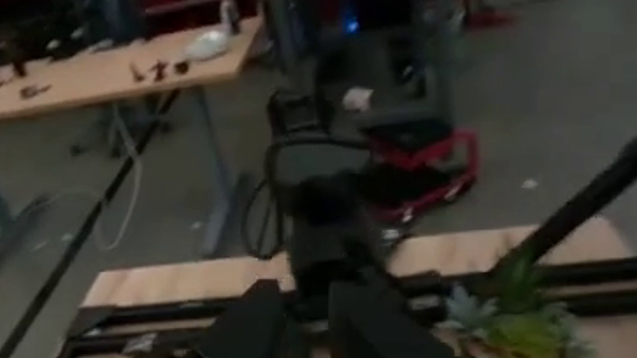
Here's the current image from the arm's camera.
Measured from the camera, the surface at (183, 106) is 386 cm away.
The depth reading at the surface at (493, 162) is 255 cm.
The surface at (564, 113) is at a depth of 286 cm.
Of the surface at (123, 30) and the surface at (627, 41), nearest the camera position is the surface at (123, 30).
